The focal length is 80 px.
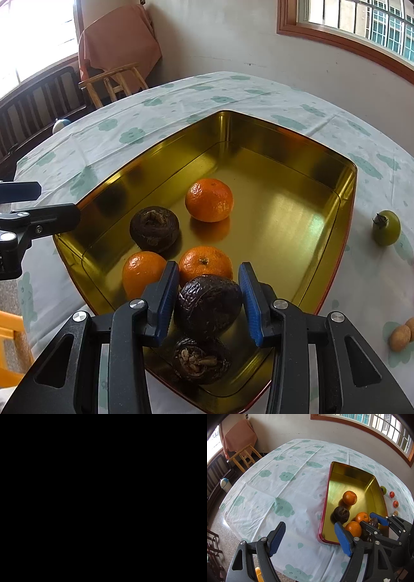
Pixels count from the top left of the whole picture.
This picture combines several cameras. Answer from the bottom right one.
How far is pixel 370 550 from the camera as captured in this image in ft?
0.177

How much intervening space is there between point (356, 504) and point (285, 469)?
0.268m

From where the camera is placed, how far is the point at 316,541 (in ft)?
0.498

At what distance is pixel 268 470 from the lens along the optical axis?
0.906ft

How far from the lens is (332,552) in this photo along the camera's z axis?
13.8 cm

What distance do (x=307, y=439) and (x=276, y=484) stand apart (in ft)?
1.753

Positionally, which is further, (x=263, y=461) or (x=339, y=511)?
(x=263, y=461)

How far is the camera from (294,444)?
44.1 centimetres

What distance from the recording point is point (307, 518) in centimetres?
18.0

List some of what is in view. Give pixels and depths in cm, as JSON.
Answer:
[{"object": "tablecloth", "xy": [287, 486], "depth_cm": 22.9}, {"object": "gold tray", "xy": [352, 476], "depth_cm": 25.2}]

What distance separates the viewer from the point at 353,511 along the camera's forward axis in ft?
0.623

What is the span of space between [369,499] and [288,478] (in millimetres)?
282

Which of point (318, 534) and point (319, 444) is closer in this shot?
point (318, 534)

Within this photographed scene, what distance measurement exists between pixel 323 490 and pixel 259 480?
0.762ft

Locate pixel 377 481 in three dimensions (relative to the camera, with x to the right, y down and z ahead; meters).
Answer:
(0.228, -0.067, 0.192)

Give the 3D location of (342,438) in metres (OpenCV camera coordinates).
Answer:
(0.404, -0.789, 0.692)

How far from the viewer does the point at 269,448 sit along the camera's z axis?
131.7cm
